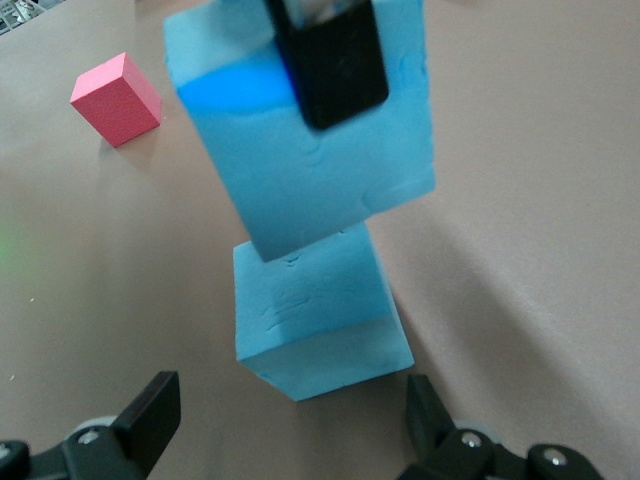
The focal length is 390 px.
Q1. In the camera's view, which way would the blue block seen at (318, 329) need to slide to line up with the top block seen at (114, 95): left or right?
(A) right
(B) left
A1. B

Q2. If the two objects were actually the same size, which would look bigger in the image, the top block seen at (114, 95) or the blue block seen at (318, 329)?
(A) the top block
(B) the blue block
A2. B

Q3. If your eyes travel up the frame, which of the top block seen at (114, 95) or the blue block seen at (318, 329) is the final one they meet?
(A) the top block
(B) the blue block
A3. A

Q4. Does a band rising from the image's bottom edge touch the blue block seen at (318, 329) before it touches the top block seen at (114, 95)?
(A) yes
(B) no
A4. A

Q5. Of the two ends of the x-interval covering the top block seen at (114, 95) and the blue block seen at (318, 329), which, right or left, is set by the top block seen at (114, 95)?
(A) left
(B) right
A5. A

